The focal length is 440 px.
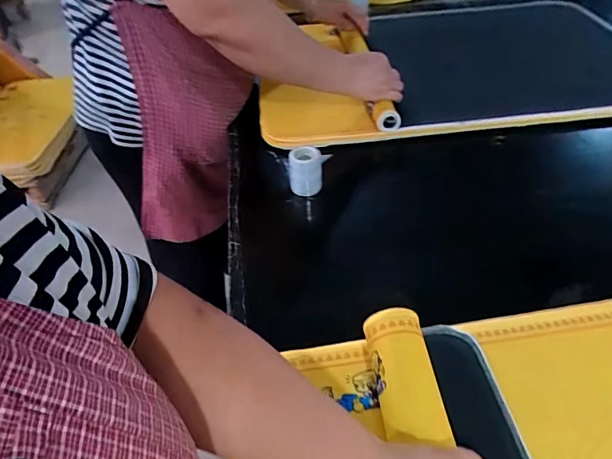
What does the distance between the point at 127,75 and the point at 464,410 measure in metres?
0.70

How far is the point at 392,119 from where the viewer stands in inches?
29.53

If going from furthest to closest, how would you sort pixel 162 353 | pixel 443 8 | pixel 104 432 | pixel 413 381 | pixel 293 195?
pixel 443 8
pixel 293 195
pixel 413 381
pixel 162 353
pixel 104 432

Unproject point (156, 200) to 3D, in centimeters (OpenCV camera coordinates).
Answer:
(-31.5, -6.2, 93.2)

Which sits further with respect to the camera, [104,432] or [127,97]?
[127,97]

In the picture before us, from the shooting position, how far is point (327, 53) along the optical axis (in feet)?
2.39

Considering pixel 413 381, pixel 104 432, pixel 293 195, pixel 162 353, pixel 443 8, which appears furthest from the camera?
pixel 443 8

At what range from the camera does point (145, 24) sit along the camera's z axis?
0.67 metres

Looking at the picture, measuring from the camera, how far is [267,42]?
0.66 metres

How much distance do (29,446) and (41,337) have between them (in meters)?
0.05

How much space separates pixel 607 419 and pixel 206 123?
715mm

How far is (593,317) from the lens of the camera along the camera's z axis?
1.634ft

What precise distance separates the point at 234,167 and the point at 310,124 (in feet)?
0.72

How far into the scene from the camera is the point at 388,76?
77.2 cm

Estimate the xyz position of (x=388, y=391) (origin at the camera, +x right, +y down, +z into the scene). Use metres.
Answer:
(0.077, 0.150, 0.410)

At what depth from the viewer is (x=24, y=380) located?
178 millimetres

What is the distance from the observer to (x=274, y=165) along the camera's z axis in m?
0.68

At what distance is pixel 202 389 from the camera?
30.5 cm

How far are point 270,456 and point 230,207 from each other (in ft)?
1.40

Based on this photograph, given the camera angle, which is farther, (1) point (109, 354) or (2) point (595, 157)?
(2) point (595, 157)

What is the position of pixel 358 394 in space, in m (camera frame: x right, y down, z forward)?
(0.053, 0.168, 0.450)

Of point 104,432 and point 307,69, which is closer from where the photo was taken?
point 104,432

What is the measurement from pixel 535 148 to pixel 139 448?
0.76m
